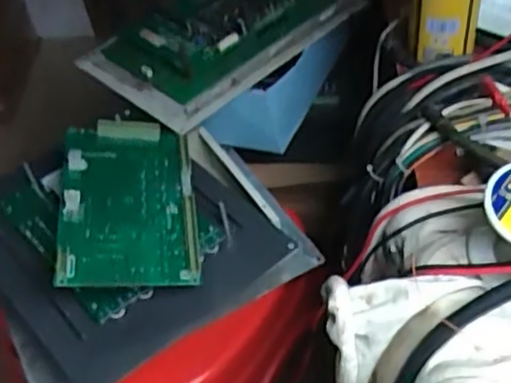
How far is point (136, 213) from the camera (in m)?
0.619
